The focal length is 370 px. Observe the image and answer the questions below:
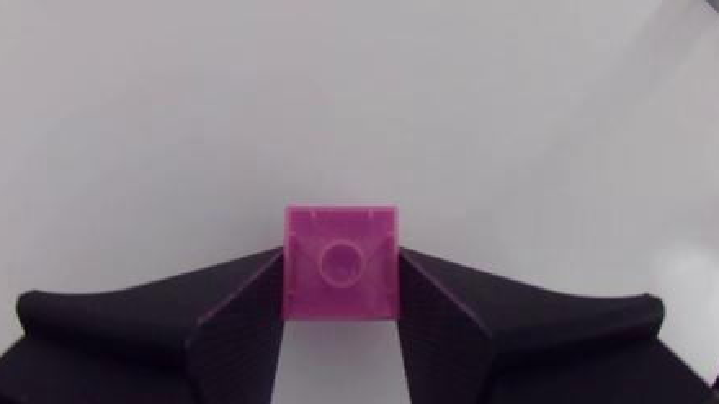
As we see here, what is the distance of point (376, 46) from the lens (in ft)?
0.51

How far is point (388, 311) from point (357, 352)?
1.11 inches

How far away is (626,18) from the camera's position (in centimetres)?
18.0

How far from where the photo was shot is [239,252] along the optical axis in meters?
0.12

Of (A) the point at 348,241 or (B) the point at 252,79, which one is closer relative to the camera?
(A) the point at 348,241

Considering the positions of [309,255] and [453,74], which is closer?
[309,255]

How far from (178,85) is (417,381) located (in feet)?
0.47

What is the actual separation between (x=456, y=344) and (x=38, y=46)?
256 mm

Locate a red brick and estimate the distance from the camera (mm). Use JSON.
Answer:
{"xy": [343, 251], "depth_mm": 98}

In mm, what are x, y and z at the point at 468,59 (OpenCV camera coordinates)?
(50, -63, 155)

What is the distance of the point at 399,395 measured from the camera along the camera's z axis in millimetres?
111

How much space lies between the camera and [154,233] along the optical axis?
122 mm

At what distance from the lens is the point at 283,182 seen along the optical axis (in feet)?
0.43

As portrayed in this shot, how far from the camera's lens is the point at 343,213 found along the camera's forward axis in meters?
0.10

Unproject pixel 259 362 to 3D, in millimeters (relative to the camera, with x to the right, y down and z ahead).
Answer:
(-21, 35, 74)

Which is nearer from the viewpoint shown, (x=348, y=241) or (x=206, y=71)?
(x=348, y=241)

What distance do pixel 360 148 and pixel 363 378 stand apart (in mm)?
82

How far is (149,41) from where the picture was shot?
0.15 metres
